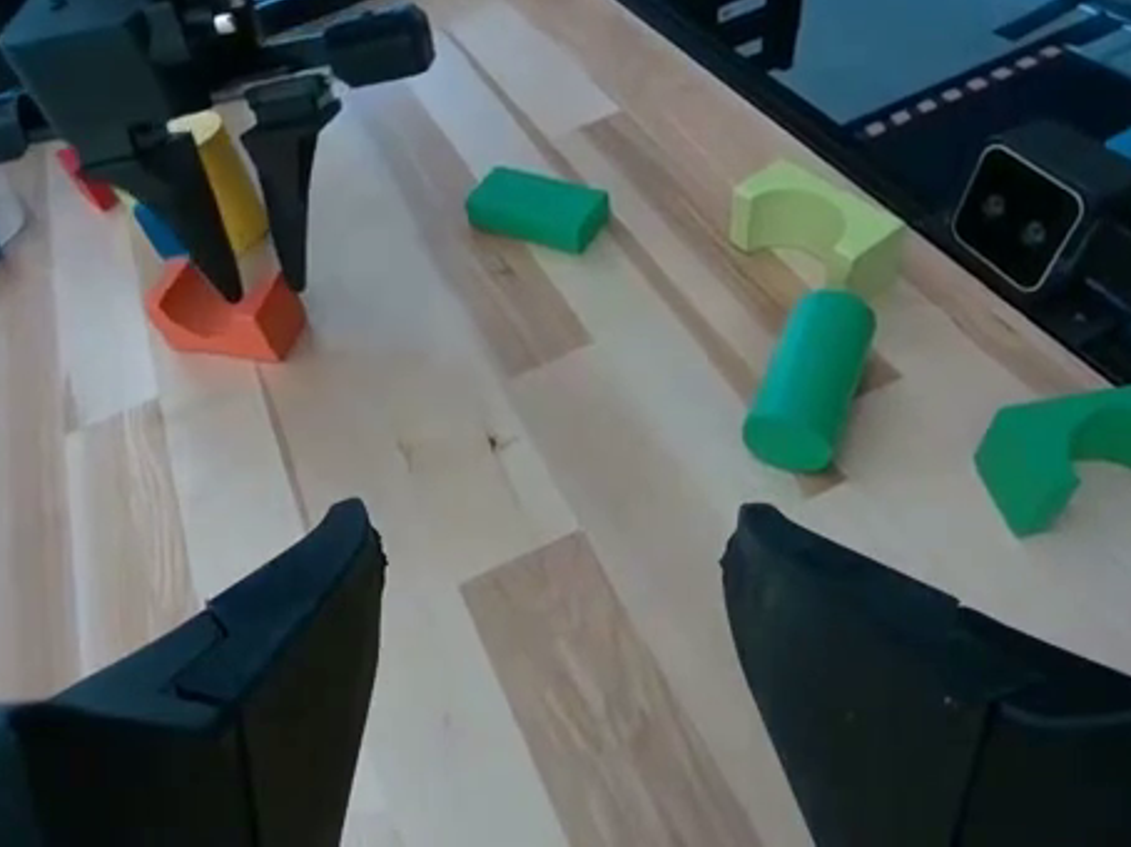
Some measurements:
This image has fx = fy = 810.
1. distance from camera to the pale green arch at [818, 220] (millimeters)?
Its depth is about 317 millimeters.
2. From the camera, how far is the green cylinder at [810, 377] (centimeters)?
Looks like 26.5 centimeters.
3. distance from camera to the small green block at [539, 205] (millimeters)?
Somewhere near 362 millimeters.
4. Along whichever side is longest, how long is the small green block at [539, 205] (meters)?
Roughly 0.064 meters.
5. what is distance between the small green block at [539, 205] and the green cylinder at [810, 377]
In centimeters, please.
Best guess: 15.0 centimeters.
